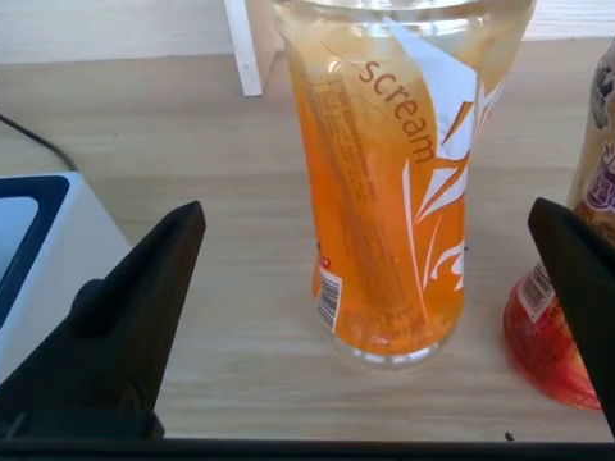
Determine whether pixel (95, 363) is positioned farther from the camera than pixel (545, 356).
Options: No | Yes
No
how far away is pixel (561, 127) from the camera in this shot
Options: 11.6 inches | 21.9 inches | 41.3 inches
11.6 inches
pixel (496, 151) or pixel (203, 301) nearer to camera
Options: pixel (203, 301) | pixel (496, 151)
pixel (203, 301)
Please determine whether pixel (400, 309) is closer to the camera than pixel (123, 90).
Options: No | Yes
Yes
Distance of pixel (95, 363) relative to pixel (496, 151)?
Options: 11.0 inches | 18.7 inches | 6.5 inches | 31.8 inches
11.0 inches
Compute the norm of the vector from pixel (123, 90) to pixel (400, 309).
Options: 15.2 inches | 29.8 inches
15.2 inches
